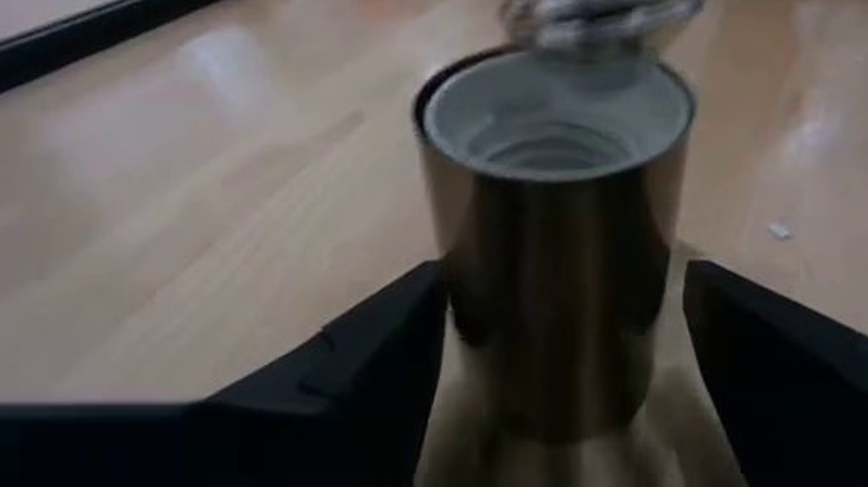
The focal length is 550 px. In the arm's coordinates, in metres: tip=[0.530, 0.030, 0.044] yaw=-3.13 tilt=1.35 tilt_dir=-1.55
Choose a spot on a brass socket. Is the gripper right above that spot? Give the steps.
Brass socket: pixel (552, 268)
Spot straight below the gripper: (561, 383)
Gap right in the image ≈ -0.004 m
Gap up in the image ≈ -0.022 m, ignoring height (the point only appears above the landing spot because of the viewpoint)
Image right, in the arm's axes = (cos(yaw), sin(yaw)) = (cos(-3.13), sin(-3.13)) = (-1.000, -0.012)
Image up, in the arm's axes = (-sin(yaw), cos(yaw)) = (0.012, -1.000)
Move = gap right × image right + gap up × image up = -0.004 × (-1.000, -0.012) + (-0.022) × (0.012, -1.000) = (0.004, 0.022) m
New position = tip + move = (0.530, 0.030) + (0.004, 0.022) = (0.534, 0.052) m
Distance to move = √(0.004² + 0.022²) = 0.022 m
Lined up (within 0.02 m)? 0.022 ≥ 0.02, so no
